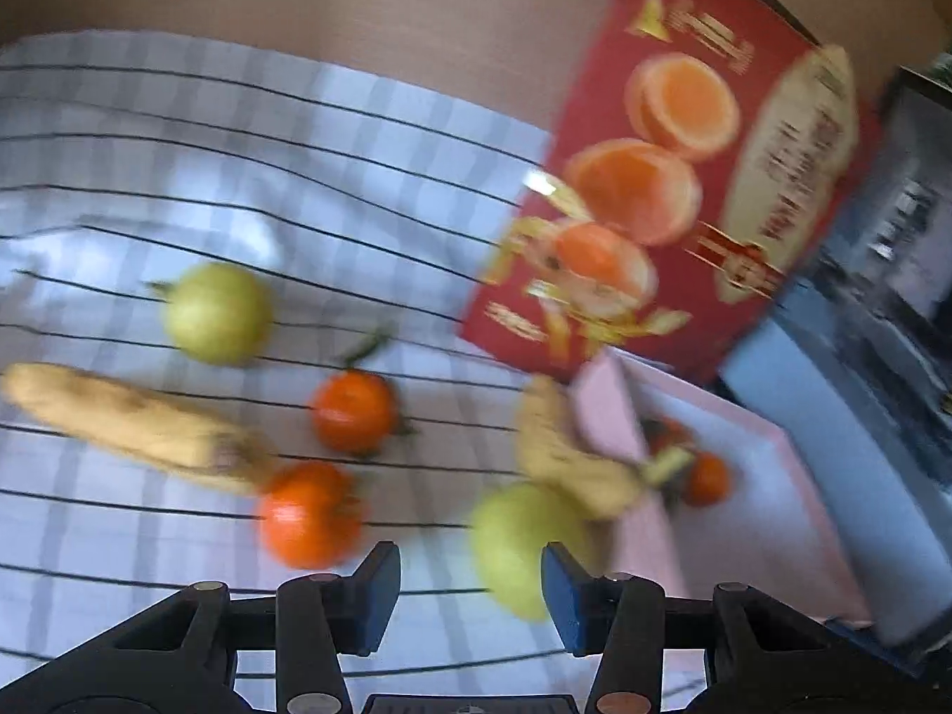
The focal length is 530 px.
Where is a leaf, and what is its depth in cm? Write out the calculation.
Pixel: (368, 347)
Opposite edges: (343, 366), (394, 326)
Apparent size = sqrt((394 - 343)^2 + (366 - 326)^2) = 65 px
Actual size ≈ 3.6 cm
Distance from the camera = focal length * actual size / apparent size = 530 * 3.6 / 65 = 29.4 cm
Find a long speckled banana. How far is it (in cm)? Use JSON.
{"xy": [137, 427], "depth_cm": 20.1}
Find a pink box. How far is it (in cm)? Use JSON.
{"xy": [776, 497], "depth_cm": 38.4}
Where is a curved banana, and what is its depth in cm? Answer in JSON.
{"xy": [572, 455], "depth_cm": 28.1}
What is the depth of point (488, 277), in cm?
37.3
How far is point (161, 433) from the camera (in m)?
0.200
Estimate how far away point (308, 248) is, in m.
0.327
